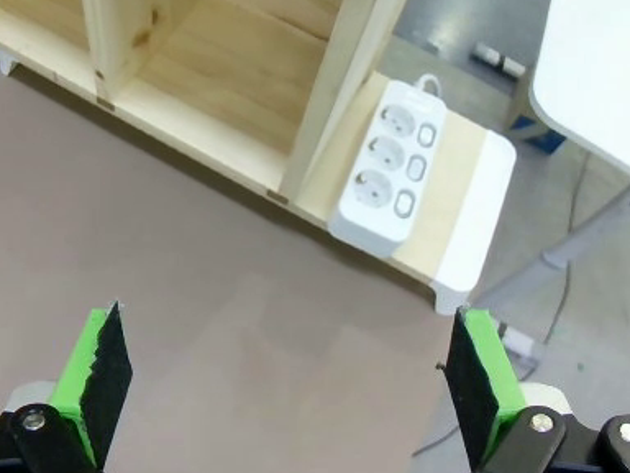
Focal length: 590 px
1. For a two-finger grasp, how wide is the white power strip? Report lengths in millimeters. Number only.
69
